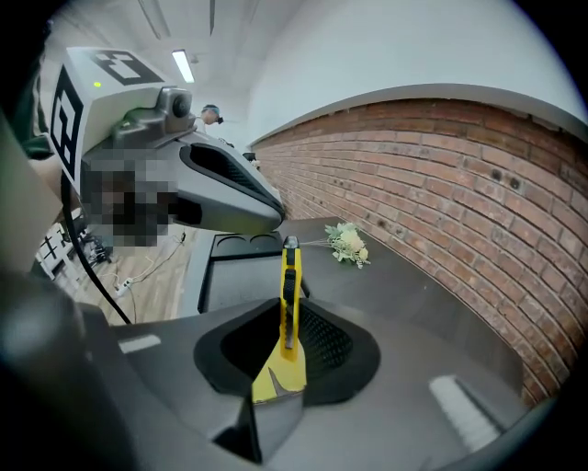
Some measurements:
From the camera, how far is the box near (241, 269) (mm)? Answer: 305
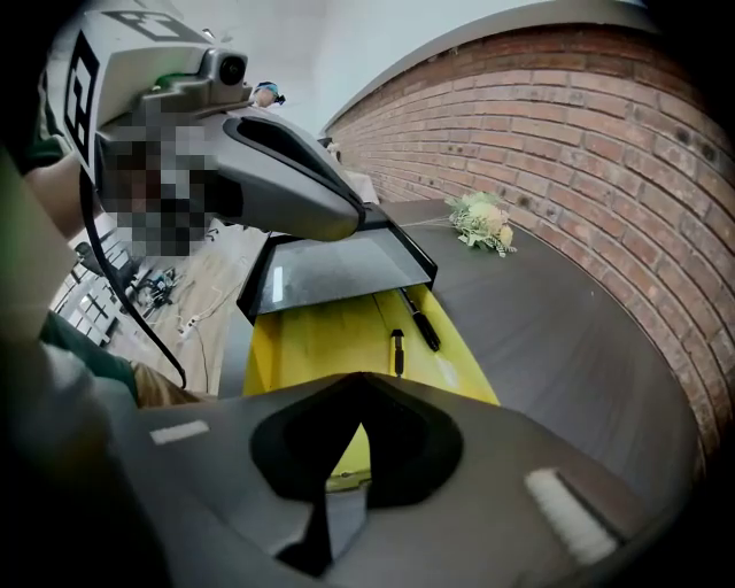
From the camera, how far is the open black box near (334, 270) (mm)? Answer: 201
